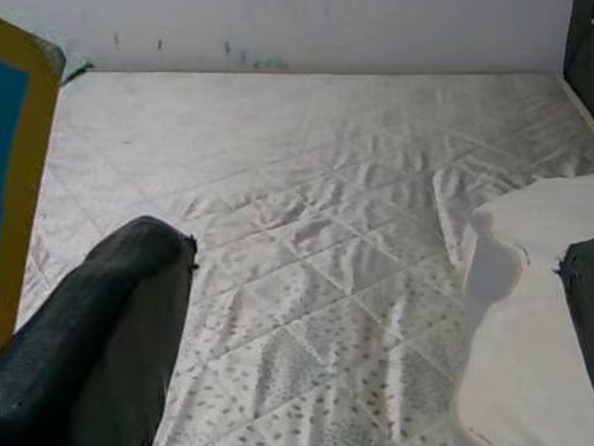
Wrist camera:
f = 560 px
Input: Using depth, how far is pixel x=317, y=382 from pixel x=353, y=133? A rough figure will do.
Output: ~24 in
Input: the depth at the pillow seen at x=532, y=362? A rough figure will do.
Output: ~16 in
Input: Checking: how far is pixel x=280, y=385 from my camera right now? A rough figure will do.
Output: ~23 in
Input: Looking at this photo, what's the depth of pixel x=486, y=315? A rough figure will do.
Output: ~19 in
Input: From where the camera sits, does pixel x=265, y=215 lie nearer than pixel x=495, y=232? (yes/no)
Output: No
